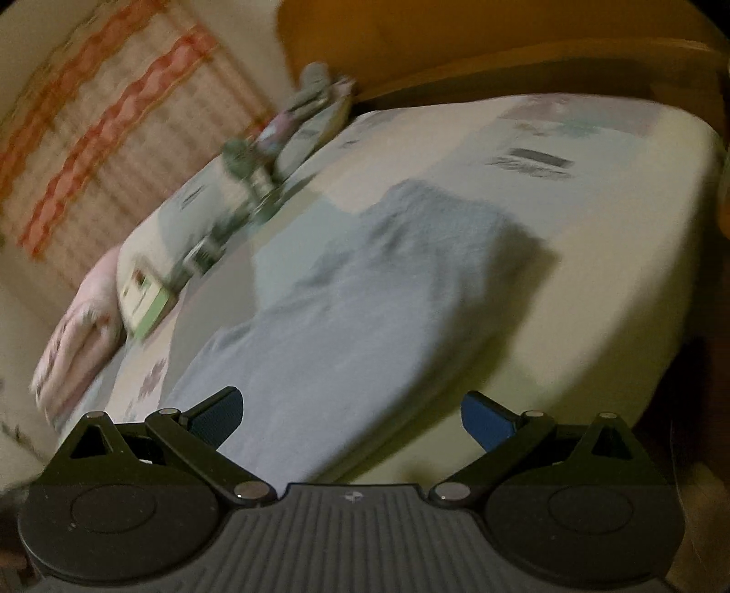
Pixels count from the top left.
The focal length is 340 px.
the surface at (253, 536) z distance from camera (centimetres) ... 4
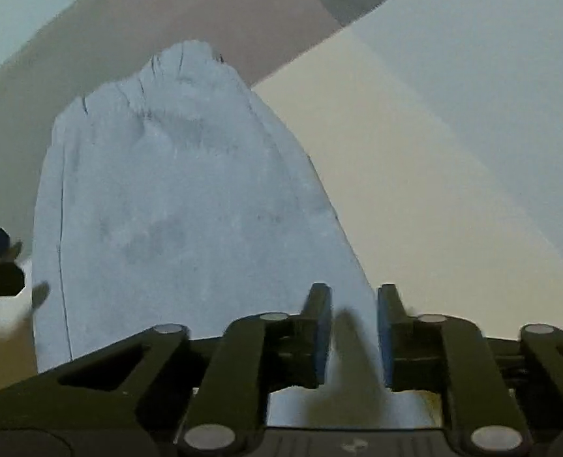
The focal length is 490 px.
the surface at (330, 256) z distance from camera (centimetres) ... 17
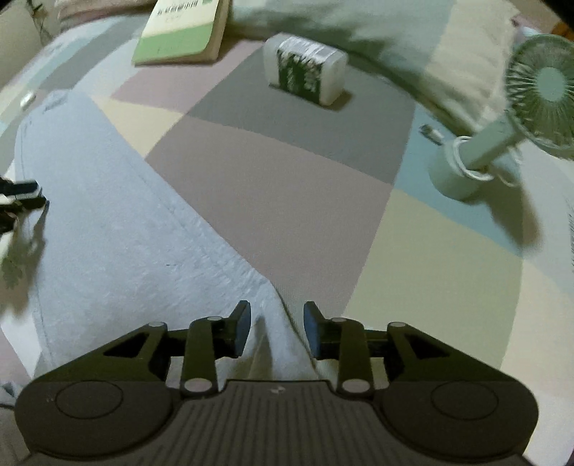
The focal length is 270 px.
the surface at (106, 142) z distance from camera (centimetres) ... 26
